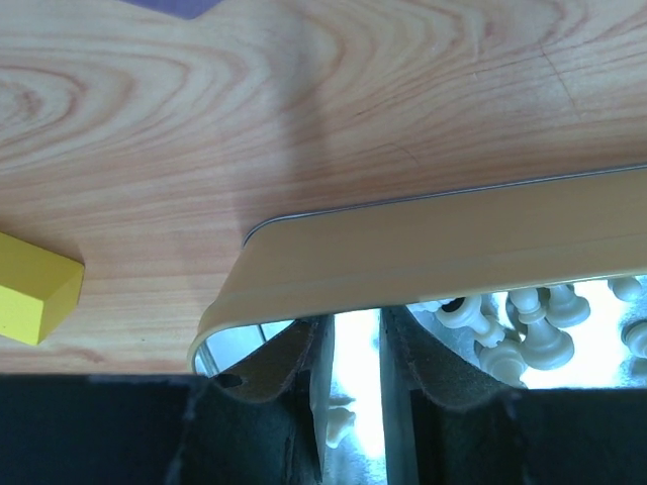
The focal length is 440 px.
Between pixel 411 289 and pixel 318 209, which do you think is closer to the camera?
pixel 411 289

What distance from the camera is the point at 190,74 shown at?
0.141m

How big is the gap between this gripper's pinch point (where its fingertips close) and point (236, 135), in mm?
68

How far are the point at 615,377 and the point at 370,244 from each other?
0.447 feet

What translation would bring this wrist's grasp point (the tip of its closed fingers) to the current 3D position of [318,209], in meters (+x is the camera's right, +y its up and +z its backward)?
(-0.013, 0.031, -0.010)

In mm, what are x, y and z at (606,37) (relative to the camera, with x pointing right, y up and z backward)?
(83, 60, -121)

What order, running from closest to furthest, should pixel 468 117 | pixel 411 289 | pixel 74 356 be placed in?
pixel 411 289 < pixel 468 117 < pixel 74 356

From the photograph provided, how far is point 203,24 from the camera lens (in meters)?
0.134

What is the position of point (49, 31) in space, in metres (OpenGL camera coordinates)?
(-0.083, 0.064, -0.140)

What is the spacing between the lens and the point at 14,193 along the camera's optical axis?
170mm

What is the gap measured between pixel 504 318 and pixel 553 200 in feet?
0.179

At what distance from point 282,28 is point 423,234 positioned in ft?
0.243

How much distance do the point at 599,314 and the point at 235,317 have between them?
142mm

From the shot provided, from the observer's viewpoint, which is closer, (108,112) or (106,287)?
(108,112)

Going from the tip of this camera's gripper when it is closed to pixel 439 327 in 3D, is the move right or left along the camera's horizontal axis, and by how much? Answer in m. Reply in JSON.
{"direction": "right", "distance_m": 0.034}

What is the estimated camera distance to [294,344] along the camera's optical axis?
3.78 inches

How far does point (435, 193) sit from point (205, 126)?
8.1 centimetres

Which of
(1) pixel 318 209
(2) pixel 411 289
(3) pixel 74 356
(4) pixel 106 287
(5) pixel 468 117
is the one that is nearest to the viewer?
(2) pixel 411 289

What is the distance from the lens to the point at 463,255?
113mm

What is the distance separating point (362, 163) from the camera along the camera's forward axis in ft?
0.488

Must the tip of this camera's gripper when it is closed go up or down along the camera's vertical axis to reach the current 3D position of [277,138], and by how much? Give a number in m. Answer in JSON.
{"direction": "up", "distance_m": 0.054}

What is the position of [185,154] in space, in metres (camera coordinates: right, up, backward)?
(-0.047, 0.030, -0.155)

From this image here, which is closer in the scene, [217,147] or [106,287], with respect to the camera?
[217,147]

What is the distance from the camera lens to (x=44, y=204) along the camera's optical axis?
17.1cm

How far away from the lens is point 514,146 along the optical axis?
0.457ft

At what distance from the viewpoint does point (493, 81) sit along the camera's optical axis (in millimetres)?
131
